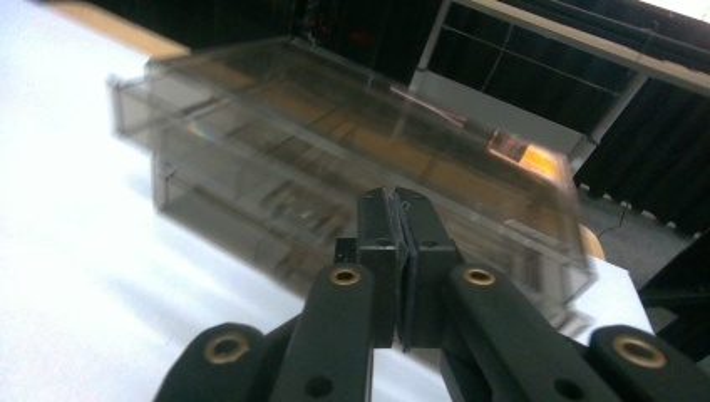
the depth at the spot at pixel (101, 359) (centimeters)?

16.8

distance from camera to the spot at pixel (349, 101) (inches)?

10.8

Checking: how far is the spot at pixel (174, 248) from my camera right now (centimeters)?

22.8

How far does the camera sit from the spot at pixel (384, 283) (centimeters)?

7.9

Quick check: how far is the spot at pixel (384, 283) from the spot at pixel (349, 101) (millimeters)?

216

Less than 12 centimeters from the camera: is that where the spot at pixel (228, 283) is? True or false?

False.

